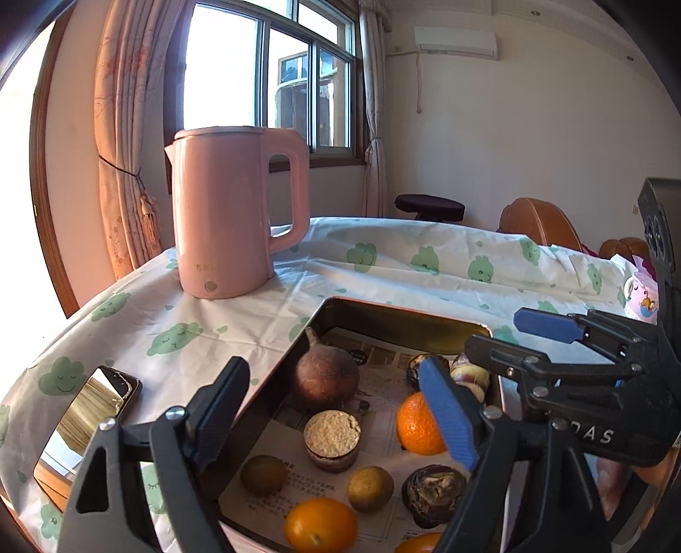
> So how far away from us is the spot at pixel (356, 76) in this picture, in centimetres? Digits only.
171.8
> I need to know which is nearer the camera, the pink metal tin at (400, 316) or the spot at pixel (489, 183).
pink metal tin at (400, 316)
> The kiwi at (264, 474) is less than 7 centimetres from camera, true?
No
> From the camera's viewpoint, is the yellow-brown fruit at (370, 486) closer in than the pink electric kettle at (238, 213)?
Yes
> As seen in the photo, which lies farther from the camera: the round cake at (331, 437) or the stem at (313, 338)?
stem
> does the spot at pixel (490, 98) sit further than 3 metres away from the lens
No
